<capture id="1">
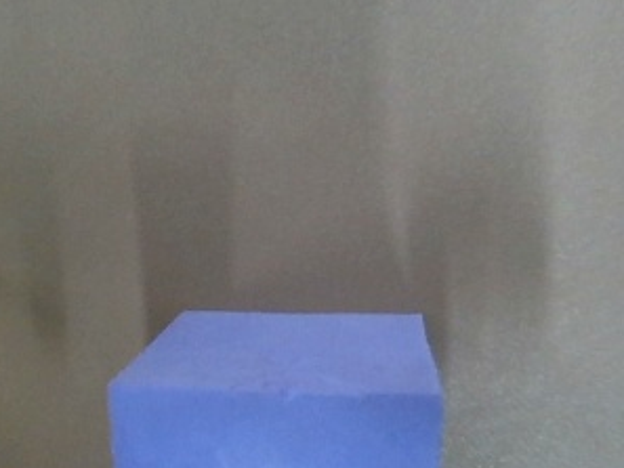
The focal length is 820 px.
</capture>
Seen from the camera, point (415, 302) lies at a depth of 0.199 m.
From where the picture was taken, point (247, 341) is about 0.172 m away.
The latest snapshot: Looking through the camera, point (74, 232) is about 0.204 m away.
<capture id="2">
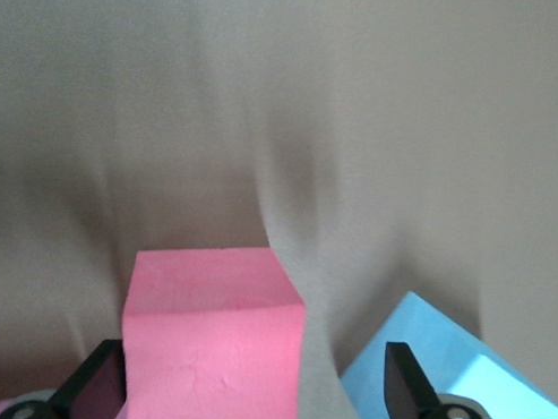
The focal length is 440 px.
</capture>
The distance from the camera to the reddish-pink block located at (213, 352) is 0.140 m.
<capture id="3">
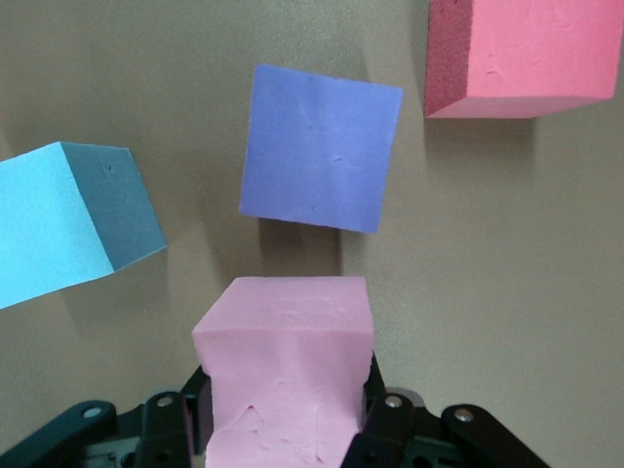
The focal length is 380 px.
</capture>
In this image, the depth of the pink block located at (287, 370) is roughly 0.126 m.
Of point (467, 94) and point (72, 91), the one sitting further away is point (72, 91).
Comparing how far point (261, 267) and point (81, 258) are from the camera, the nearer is point (81, 258).
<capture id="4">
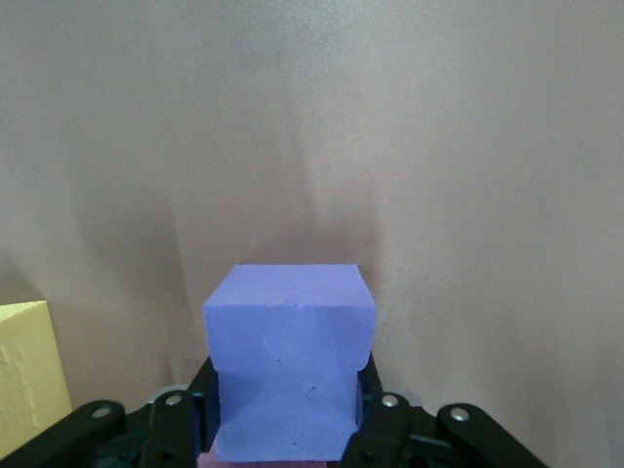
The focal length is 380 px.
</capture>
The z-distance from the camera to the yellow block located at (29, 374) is 0.175 m.
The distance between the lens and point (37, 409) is 0.177 m.
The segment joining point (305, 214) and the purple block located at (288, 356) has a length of 0.075 m.
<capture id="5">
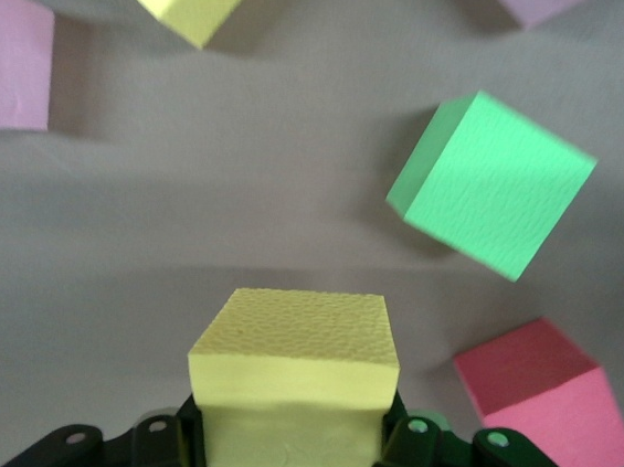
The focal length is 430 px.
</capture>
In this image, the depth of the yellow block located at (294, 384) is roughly 0.124 m.
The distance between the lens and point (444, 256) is 0.250 m.
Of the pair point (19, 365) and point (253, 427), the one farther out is point (19, 365).
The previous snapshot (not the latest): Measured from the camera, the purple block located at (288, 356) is 0.130 m away.
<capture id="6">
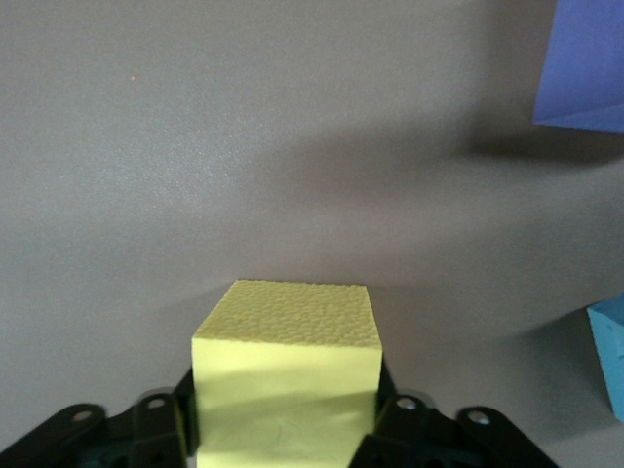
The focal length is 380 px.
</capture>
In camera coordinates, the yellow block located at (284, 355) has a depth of 0.119 m.
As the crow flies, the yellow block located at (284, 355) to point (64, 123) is 0.140 m.
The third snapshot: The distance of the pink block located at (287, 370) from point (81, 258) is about 0.104 m.
